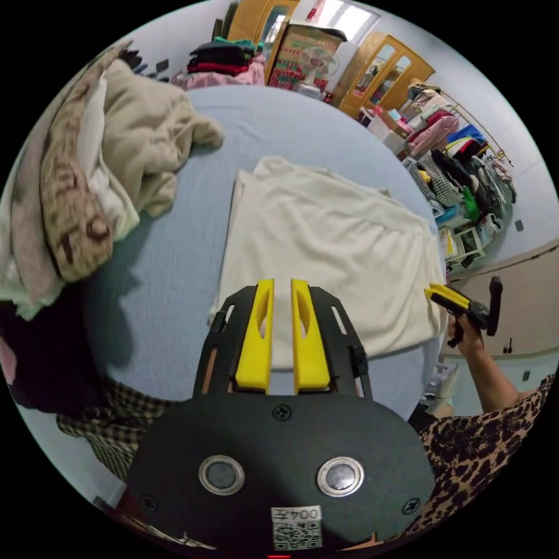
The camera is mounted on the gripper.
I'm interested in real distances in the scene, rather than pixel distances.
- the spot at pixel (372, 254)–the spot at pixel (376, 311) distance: 0.118 m
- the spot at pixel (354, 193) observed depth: 0.328 m
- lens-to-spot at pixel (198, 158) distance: 0.267 m
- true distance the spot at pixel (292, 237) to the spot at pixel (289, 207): 0.063 m
